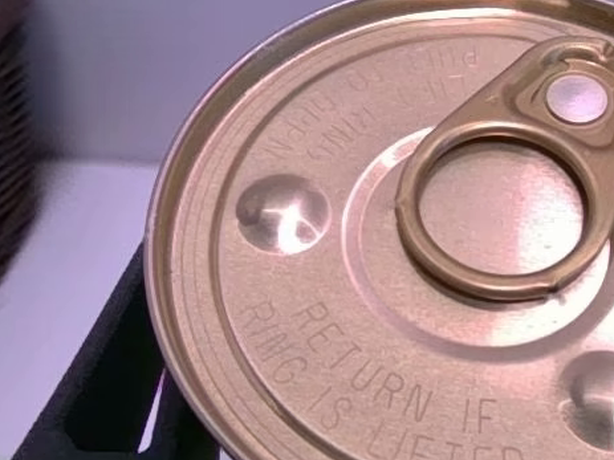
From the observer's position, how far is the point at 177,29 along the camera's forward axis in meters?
0.36

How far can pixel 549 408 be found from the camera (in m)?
0.08

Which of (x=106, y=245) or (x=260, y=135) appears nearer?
(x=260, y=135)

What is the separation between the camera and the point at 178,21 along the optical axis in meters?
0.36

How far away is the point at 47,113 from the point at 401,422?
0.38 metres

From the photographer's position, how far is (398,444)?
76 millimetres

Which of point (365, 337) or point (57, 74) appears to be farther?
point (57, 74)

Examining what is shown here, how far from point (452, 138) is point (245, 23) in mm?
272

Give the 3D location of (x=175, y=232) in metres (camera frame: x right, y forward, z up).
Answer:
(-0.013, 0.090, 0.000)

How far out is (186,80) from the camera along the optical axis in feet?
1.24

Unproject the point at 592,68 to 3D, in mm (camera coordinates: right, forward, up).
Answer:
(32, 94, 18)

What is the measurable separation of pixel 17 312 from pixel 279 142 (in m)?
0.30

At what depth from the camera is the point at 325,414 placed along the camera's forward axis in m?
0.08

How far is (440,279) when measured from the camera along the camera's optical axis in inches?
3.24

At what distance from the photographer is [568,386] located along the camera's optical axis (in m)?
0.08

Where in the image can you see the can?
(493, 265)

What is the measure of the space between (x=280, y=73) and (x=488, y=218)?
0.102 ft

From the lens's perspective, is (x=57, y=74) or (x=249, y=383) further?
(x=57, y=74)
